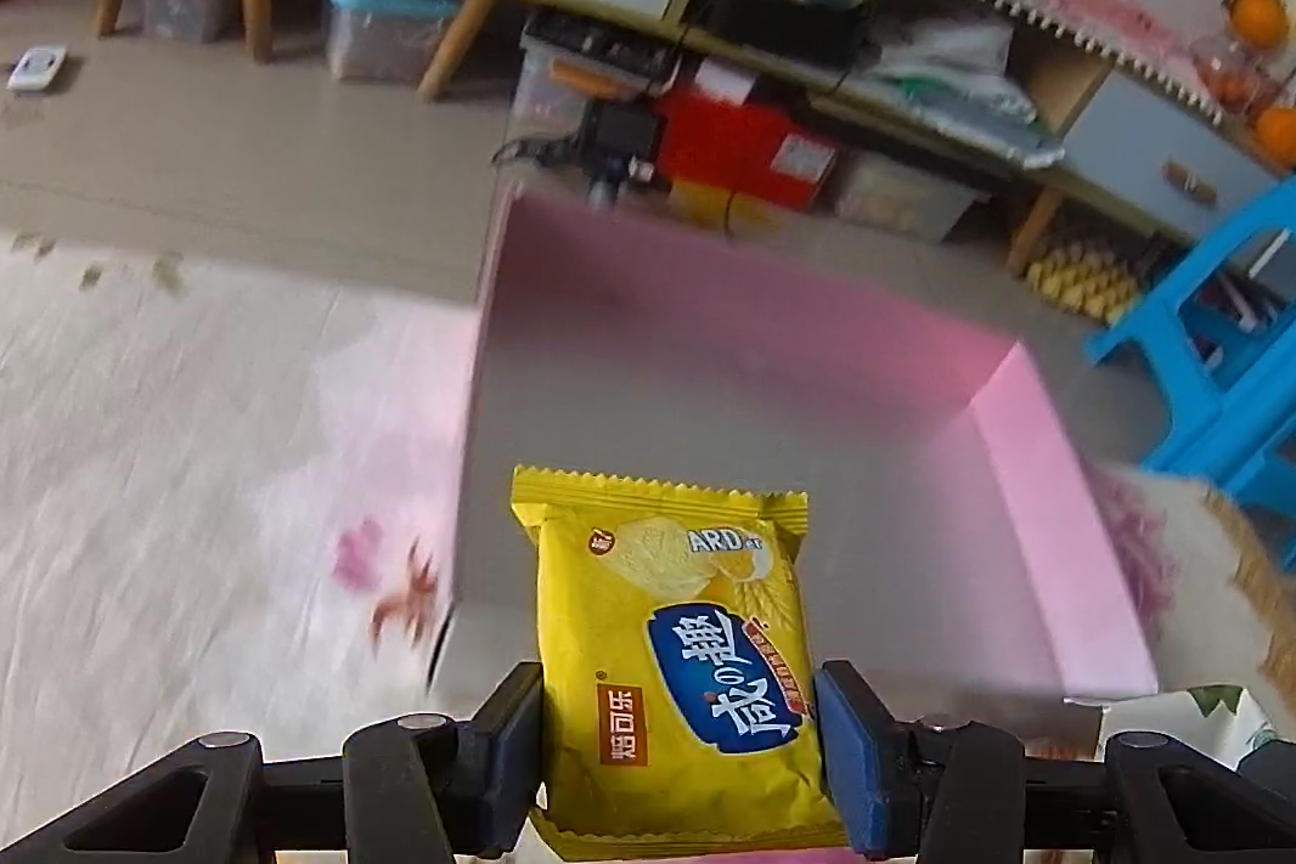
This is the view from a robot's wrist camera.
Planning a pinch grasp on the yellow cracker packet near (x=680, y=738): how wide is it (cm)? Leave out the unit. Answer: 4.5
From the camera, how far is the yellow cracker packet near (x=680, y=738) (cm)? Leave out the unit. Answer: 13.9
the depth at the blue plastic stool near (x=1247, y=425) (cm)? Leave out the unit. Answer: 99.0
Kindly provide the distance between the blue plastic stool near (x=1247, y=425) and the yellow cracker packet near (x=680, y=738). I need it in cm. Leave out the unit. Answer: 110.8
